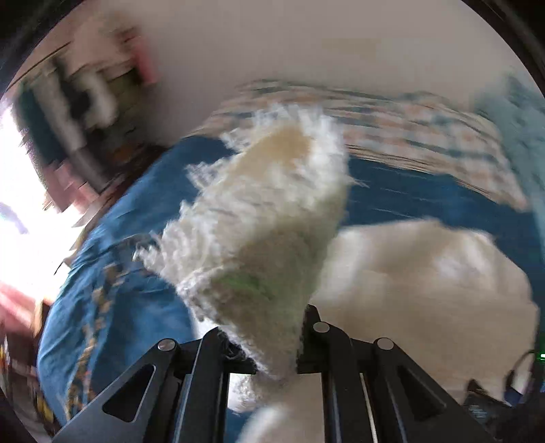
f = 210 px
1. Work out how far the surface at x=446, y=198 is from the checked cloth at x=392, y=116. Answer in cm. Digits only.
33.7
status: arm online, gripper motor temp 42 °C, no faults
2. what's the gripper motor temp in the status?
42 °C
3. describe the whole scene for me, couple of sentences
Black gripper fingers at the bottom of the frame pinch a crumpled off-white cloth that sticks up in the middle of the view. Behind it, out of focus, are a patterned blue fabric, a pale heap of cloth on the right and a checked cloth against a plain light wall. Some hanging clothes and a bright area show on the left.
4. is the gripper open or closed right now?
It's closed on a pale piece of cloth.
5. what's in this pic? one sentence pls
A wrist camera view of a black gripper holding a bunched-up pale cloth above a bed-like surface with blue and white fabrics.
